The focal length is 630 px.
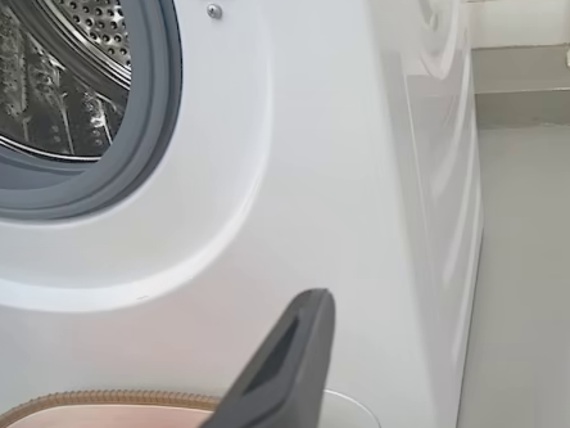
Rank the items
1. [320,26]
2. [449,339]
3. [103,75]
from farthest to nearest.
[103,75], [449,339], [320,26]

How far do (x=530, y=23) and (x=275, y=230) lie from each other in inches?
39.59

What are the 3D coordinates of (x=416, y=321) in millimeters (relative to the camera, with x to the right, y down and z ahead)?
(99, 83, 470)

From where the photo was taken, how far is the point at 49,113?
78.4 centimetres

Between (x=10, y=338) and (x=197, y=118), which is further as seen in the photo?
(x=10, y=338)

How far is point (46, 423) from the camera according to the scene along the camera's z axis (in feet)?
2.05

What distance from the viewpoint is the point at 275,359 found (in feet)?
0.30

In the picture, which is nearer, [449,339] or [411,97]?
[411,97]

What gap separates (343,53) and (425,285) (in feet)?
0.66

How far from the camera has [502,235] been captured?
878mm

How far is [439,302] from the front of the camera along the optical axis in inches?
21.12

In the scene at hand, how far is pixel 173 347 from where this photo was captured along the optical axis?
0.57 meters

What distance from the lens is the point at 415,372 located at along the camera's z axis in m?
0.50

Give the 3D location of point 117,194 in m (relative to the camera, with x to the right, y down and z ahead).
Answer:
(-0.124, -0.015, 0.521)

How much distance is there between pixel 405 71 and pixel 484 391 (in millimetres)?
394

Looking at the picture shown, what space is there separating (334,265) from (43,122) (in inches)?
17.79

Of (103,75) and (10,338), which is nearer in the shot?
(10,338)

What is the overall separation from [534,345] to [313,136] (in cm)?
43.4

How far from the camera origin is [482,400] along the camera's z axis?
64.6 centimetres

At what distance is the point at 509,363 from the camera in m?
0.68

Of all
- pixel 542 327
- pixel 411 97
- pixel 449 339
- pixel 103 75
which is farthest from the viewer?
pixel 103 75

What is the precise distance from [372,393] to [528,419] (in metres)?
0.20

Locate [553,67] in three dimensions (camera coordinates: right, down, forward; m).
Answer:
(0.528, -0.293, 1.168)
